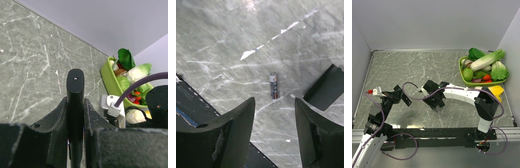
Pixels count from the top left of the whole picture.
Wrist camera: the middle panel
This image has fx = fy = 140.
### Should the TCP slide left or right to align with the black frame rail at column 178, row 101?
left

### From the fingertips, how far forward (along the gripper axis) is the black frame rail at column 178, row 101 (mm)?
45 mm

